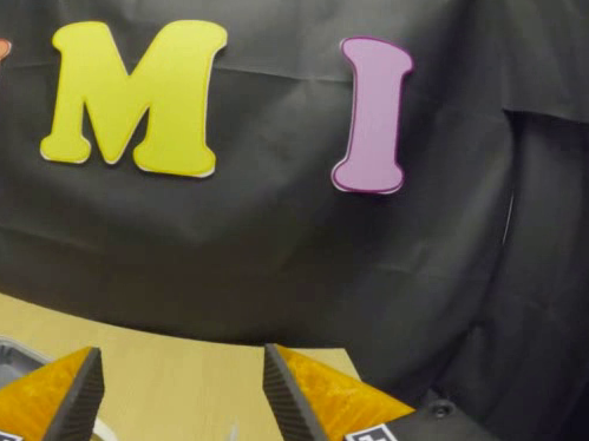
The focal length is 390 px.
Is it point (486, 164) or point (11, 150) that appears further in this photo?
point (486, 164)

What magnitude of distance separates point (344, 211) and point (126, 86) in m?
0.491

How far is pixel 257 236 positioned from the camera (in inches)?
27.23

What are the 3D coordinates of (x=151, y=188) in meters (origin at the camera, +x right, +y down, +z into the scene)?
(-0.260, -0.066, 0.639)

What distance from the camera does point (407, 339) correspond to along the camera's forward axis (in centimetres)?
86.2

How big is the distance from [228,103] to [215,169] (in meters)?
0.139

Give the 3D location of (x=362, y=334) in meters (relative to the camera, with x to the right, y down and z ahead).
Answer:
(0.172, 0.297, 0.822)

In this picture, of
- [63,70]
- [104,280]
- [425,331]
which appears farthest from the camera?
[425,331]

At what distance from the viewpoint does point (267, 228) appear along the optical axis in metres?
0.690

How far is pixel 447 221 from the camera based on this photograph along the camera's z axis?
78.7cm

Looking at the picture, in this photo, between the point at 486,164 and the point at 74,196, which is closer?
the point at 74,196

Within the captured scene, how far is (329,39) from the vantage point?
622 mm

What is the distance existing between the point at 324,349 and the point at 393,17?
0.814m

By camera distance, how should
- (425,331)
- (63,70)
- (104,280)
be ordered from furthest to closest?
(425,331) → (104,280) → (63,70)

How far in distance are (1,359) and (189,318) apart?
0.394 m

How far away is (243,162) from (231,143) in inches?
1.73

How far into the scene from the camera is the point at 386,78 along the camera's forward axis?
64.0cm

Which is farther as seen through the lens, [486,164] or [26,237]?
[486,164]

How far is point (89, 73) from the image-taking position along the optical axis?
568mm

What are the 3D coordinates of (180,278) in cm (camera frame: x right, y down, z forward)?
(-22.0, 13.4, 69.8)

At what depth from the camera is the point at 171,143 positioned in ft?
2.054

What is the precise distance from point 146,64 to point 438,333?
97.8 cm

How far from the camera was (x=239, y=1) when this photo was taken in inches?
23.05
